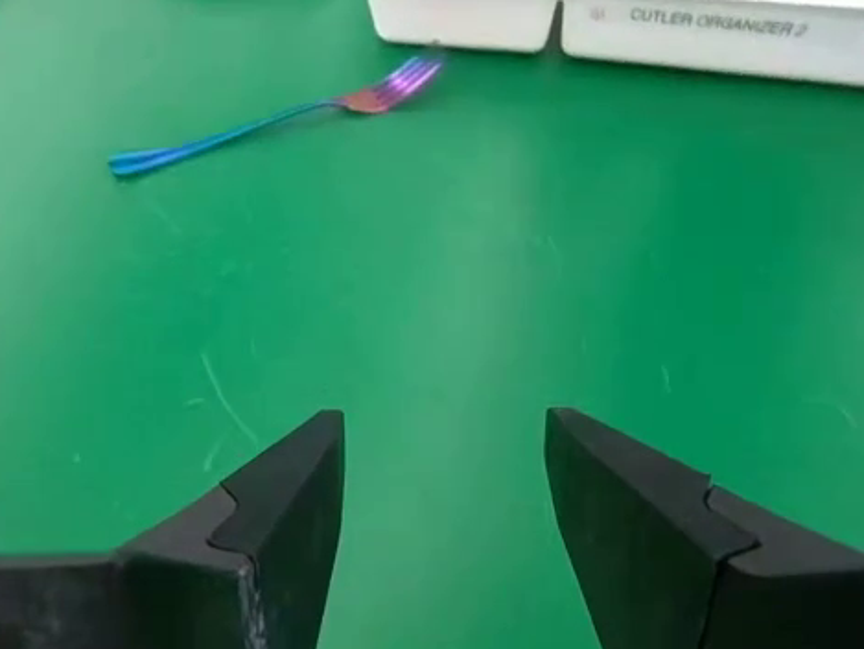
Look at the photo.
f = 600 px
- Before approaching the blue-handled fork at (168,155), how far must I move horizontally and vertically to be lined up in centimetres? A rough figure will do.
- 14 centimetres left and 4 centimetres up
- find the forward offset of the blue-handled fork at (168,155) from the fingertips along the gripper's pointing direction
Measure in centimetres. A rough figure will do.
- 26 centimetres
